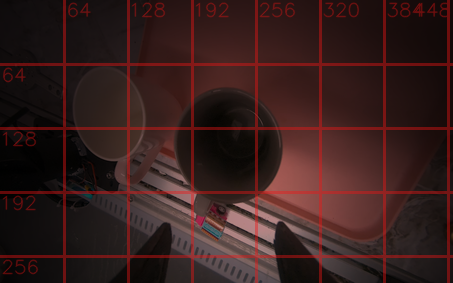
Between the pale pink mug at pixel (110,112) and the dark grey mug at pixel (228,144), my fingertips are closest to the dark grey mug.
